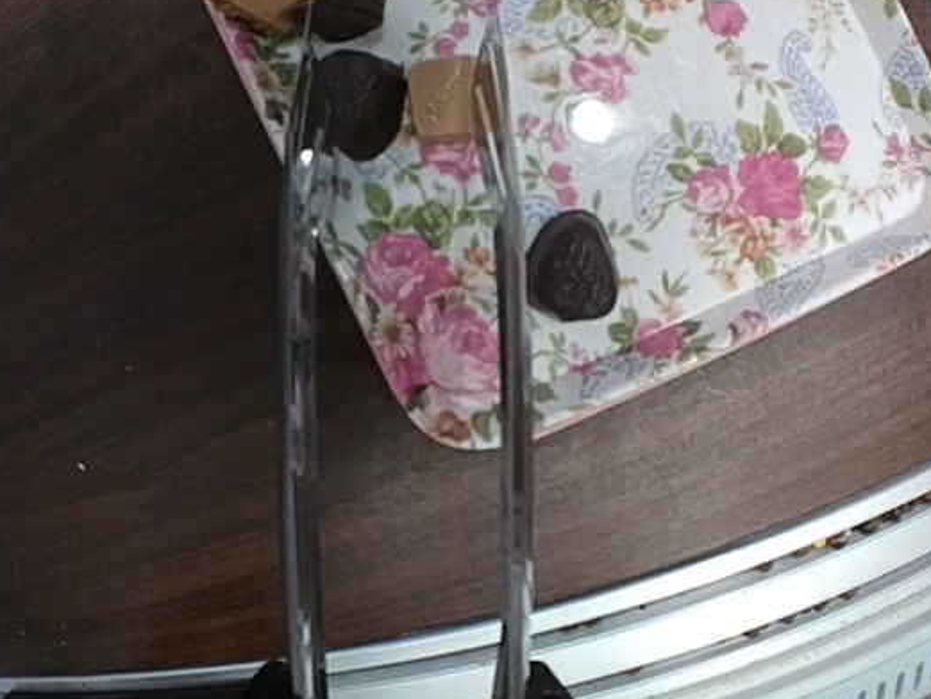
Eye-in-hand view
Keeping the floral tray at (749, 127) where it is, which way must the tan square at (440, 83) be moved to reach it, right or left?
(A) right
(B) left
A
Hey, if I nudge the gripper 20 cm forward, are the fingertips going to end up short of the floral tray at (749, 127)?
(A) Yes
(B) No
B
